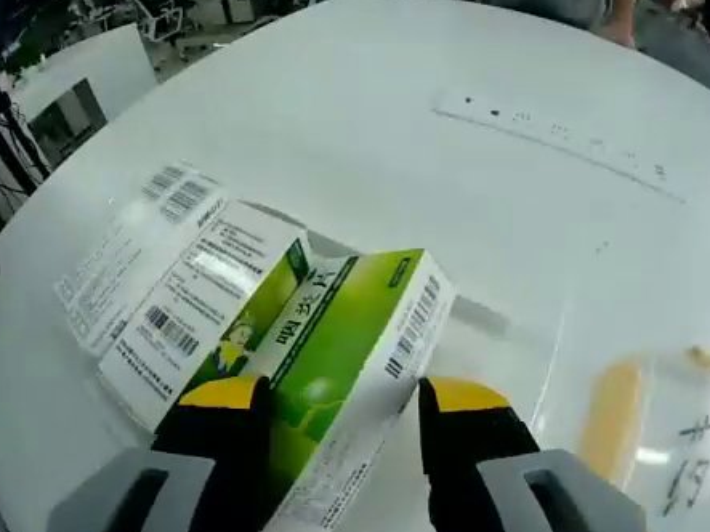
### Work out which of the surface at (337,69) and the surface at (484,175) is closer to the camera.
the surface at (484,175)

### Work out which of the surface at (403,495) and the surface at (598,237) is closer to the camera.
the surface at (403,495)

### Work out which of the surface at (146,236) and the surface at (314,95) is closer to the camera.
the surface at (146,236)

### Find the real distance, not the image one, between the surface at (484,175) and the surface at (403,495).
9.9 in

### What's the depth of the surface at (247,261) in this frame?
6.0 in

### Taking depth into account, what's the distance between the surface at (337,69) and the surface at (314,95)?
3.6 in

